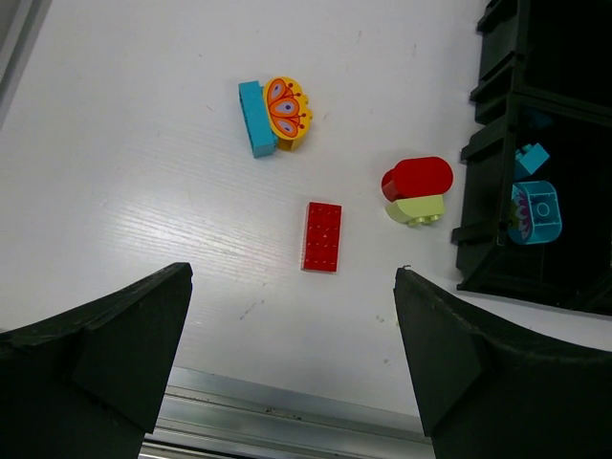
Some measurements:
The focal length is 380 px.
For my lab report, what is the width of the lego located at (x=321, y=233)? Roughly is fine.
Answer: approx. 31 mm
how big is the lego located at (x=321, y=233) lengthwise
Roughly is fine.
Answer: approx. 64 mm
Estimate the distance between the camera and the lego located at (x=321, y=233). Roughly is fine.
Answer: approx. 351 mm
